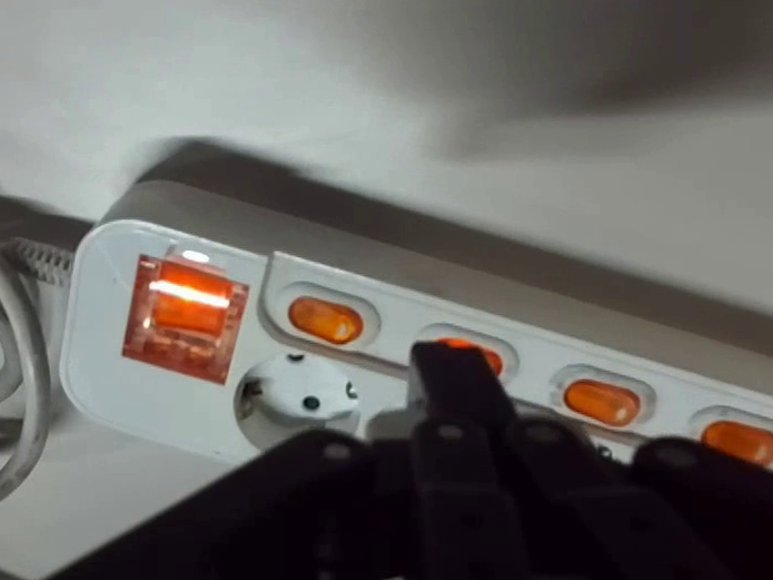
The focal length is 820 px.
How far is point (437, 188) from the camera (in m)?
0.25
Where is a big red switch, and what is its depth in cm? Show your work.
Position in the image: (189, 306)
Opposite edges: (131, 303), (238, 330)
Apparent size = sqrt((238 - 131)^2 + (330 - 303)^2) = 110 px
Actual size ≈ 3.2 cm
Depth = focal length * actual size / apparent size = 820 * 3.2 / 110 = 23.9 cm
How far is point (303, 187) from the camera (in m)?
0.26
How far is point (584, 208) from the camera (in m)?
0.25
